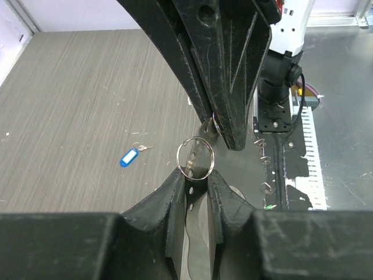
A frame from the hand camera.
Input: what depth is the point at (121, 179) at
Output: ~53.1 cm
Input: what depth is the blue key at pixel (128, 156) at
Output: ~55.2 cm
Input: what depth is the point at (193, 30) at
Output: ~11.5 cm
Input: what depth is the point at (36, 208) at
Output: ~52.5 cm
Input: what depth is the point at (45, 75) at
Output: ~73.8 cm
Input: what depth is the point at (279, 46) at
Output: ~43.3 cm
